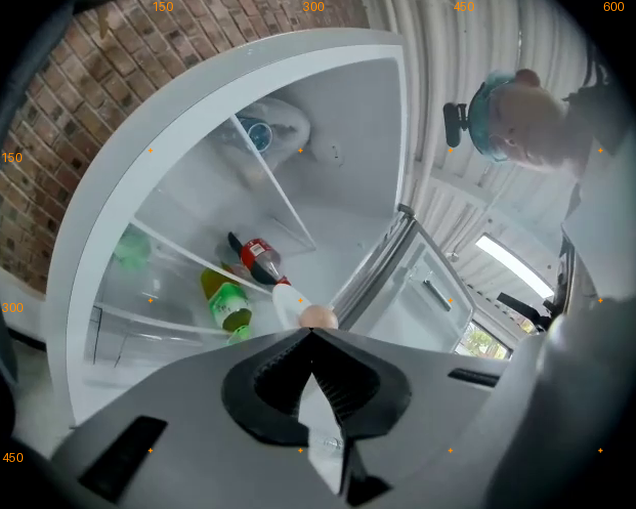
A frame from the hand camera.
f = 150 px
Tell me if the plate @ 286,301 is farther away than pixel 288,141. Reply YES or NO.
NO
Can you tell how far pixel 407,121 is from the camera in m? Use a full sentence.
The distance from the camera to pixel 407,121 comes out to 0.213 metres.
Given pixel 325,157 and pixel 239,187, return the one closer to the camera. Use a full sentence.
Between pixel 325,157 and pixel 239,187, the one more in the foreground is pixel 325,157.
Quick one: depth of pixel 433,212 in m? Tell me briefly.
Pixel 433,212 lies at roughly 1.743 metres from the camera.
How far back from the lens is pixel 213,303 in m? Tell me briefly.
Pixel 213,303 lies at roughly 0.387 metres from the camera.
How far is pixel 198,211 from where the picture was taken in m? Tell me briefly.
Along the camera's viewing axis, pixel 198,211 is 0.399 metres out.
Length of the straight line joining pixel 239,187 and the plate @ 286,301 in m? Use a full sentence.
The 3D distance between pixel 239,187 and the plate @ 286,301 comes to 0.457 metres.
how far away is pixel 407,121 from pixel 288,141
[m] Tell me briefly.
Going straight from pixel 288,141 to pixel 407,121 covers 0.257 metres.
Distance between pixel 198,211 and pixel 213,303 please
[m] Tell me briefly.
distance from pixel 198,211 to pixel 213,303 is roughly 0.288 metres
